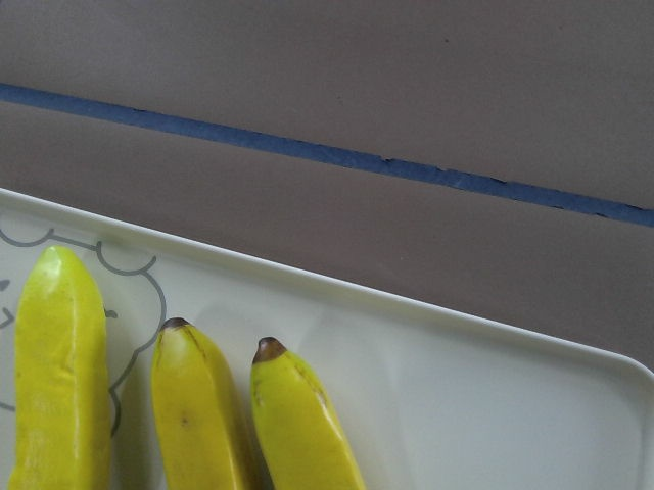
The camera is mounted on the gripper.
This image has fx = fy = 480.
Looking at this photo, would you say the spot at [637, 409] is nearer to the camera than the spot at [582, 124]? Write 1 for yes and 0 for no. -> 1
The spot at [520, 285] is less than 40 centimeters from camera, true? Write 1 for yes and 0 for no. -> 1
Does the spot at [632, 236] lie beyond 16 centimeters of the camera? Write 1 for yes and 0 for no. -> 1
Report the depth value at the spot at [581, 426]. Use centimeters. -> Around 22.7 centimeters.
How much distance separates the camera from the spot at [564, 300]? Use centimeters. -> Around 24.2 centimeters.
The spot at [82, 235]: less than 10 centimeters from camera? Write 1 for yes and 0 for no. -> 0
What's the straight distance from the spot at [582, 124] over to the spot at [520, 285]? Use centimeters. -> Around 9.9 centimeters.
